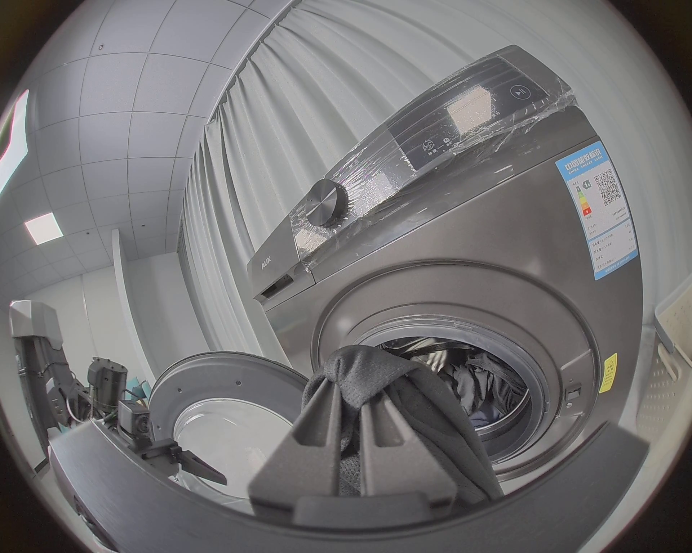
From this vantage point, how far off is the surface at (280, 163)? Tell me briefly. The surface at (280, 163) sits about 91.8 centimetres away.
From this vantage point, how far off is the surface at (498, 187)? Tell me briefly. The surface at (498, 187) sits about 12.4 centimetres away.
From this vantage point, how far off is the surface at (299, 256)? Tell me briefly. The surface at (299, 256) sits about 27.2 centimetres away.
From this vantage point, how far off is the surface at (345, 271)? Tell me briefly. The surface at (345, 271) sits about 23.9 centimetres away.
